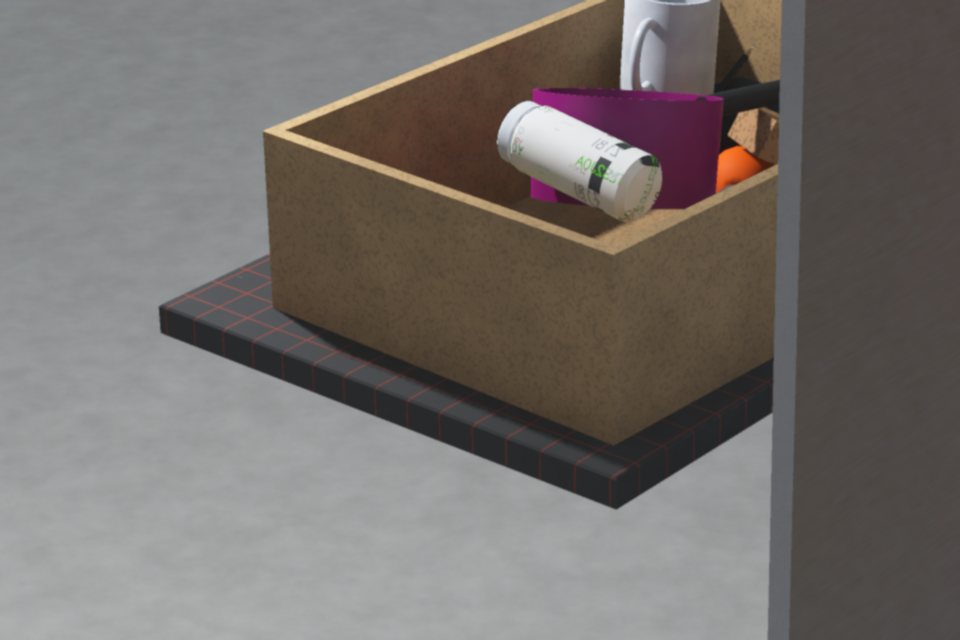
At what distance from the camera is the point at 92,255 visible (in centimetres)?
478.7

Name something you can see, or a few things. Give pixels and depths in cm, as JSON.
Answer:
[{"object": "jar", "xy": [580, 161], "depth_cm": 259.2}]

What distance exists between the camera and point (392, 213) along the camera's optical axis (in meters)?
2.58

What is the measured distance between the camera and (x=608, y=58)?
2970 mm

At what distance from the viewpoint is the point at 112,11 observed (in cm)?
578.6

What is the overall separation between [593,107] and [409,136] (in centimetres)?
20.9

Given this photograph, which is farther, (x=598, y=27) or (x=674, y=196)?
(x=598, y=27)

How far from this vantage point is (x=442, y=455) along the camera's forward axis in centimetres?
417.0

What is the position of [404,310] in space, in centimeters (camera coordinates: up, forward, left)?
(0.8, 261.2, 6.4)

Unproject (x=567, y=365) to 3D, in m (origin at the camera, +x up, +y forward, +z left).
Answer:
(-0.037, 2.494, -0.071)

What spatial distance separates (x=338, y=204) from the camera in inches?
103.36

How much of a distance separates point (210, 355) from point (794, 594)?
221.2 centimetres

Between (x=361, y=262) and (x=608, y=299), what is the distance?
0.28 metres

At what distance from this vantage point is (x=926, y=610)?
2523 mm

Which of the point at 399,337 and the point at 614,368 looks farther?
the point at 399,337

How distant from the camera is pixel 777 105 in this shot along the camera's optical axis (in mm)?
2911

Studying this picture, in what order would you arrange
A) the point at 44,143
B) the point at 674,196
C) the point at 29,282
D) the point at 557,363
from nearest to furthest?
the point at 557,363 < the point at 674,196 < the point at 29,282 < the point at 44,143

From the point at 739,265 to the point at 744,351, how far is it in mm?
83
